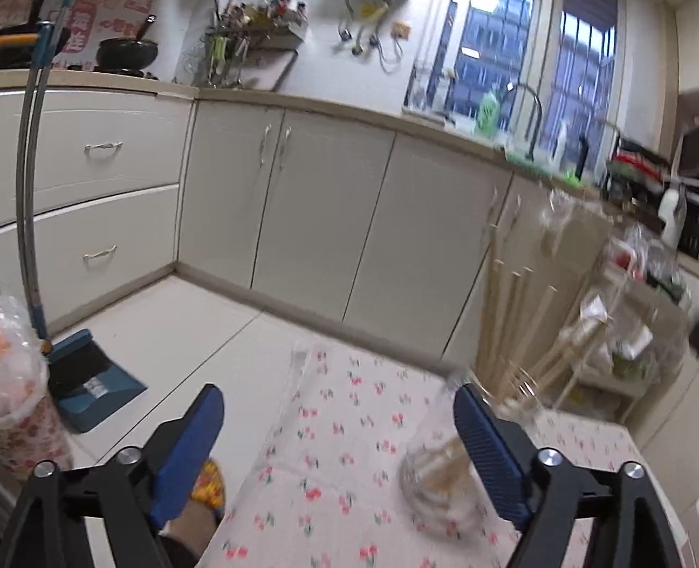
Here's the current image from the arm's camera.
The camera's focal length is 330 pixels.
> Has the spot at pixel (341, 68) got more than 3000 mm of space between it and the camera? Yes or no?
No.
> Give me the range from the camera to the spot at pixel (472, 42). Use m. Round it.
Looks like 1.28 m.
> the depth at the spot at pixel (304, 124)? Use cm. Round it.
About 99 cm from the camera.
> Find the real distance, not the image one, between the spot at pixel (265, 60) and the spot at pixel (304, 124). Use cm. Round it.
Around 75 cm, point to point.
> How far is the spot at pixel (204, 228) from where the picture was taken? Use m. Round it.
Roughly 1.21 m.
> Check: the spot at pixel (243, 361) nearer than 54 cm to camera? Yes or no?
No.
